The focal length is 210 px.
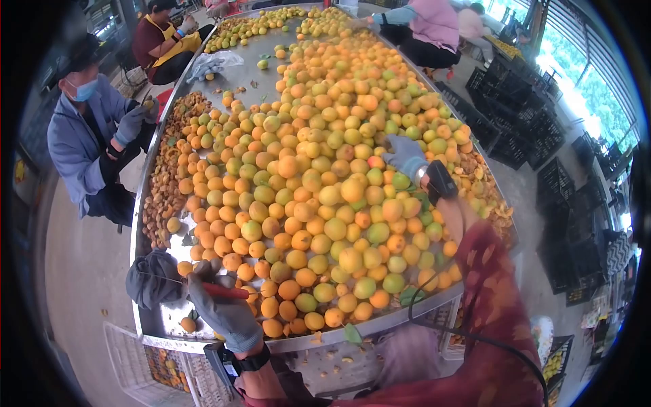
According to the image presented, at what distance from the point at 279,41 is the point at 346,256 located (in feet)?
3.660

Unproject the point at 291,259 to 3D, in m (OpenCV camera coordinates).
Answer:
(-0.073, 0.122, 0.385)

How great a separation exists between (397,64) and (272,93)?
535mm

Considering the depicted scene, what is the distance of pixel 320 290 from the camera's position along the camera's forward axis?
0.356 metres

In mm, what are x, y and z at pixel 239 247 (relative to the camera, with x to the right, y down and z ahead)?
(-184, 106, 390)

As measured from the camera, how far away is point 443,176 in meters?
0.312

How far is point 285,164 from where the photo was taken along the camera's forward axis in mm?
446

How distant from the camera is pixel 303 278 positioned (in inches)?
14.68

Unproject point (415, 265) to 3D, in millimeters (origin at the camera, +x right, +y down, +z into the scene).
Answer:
(186, 151, 408)

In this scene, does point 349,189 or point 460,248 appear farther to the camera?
point 349,189

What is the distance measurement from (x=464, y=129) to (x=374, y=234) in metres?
0.435

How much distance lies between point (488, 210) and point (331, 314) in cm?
44.9

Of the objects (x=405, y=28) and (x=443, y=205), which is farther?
(x=405, y=28)

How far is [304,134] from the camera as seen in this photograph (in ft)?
1.693

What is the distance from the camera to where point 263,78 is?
2.319 feet

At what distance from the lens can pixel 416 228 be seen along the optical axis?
42.2 cm

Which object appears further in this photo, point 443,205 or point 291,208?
point 291,208

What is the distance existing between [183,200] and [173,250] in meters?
0.137

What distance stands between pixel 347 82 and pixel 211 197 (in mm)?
485

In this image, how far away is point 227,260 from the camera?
365mm

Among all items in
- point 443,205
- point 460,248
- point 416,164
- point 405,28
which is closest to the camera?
point 460,248

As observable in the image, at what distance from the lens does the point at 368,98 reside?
20.29 inches

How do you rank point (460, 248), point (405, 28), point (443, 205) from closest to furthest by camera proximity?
point (460, 248) < point (443, 205) < point (405, 28)
